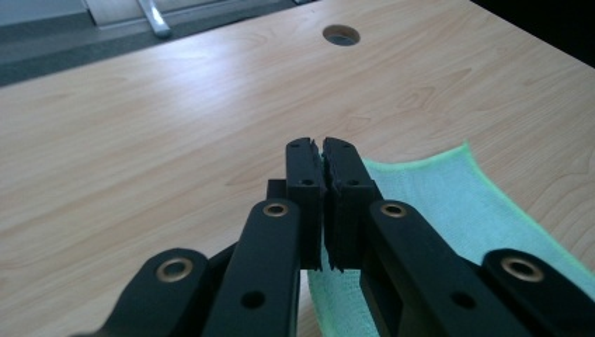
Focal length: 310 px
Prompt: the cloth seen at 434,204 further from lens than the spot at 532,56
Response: No.

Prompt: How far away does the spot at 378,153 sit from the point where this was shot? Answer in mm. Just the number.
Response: 281

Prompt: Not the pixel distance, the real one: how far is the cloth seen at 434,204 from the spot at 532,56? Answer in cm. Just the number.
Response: 29.8

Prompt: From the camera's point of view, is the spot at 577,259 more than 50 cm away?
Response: No.

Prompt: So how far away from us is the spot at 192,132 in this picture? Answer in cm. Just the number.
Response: 27.7

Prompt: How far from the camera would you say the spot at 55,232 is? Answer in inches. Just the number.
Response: 8.5

